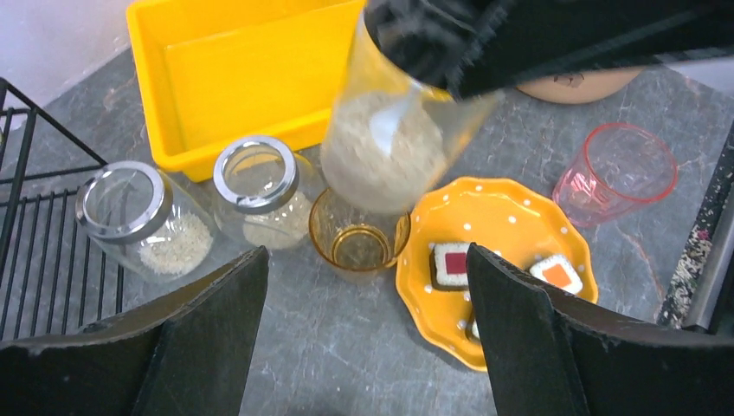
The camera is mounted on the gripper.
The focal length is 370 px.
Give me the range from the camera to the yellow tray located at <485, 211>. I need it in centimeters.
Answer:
40.1 centimeters
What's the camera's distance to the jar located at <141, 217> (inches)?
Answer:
11.3 inches
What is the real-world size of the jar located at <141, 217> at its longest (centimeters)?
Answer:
11.7 centimeters
